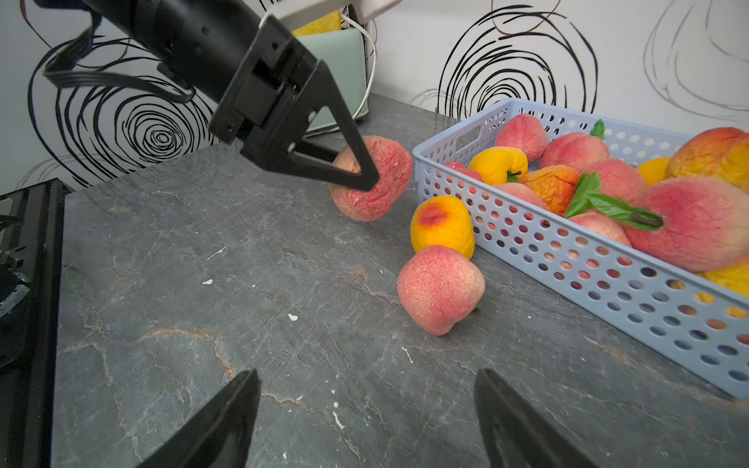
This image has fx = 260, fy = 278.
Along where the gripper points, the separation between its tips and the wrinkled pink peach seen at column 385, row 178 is 0.13 m.
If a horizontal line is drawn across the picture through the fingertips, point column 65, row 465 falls below it.
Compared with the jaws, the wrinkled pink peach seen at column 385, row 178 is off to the right.
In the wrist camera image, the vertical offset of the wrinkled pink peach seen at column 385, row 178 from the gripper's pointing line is 0.03 m up.
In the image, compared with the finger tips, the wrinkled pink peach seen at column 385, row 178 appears higher.
